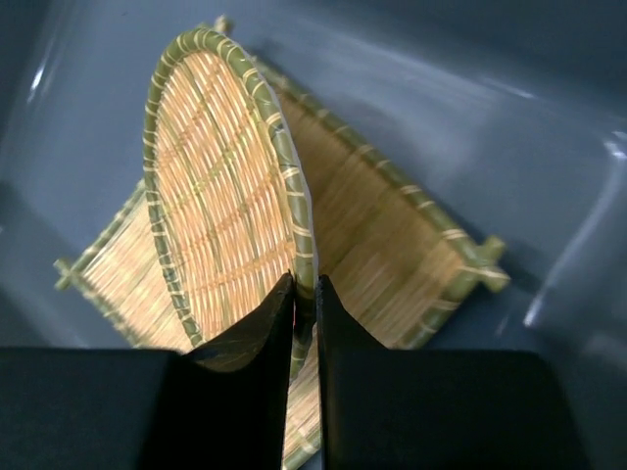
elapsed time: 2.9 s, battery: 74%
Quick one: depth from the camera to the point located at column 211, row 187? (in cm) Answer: About 19.7 centimeters.
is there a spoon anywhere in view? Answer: no, there isn't.
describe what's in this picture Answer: a dark gripper is holding an oval woven tray on edge above a flat woven mat with a green border, inside a shiny blue-grey bin or on a similar surface.
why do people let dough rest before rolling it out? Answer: resting relaxes the gluten, so the dough stretches without springing back.
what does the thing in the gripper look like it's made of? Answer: it looks like woven bamboo or a similar cane.
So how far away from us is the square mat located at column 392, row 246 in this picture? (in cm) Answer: About 18.8 centimeters.
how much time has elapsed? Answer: 2.9 s
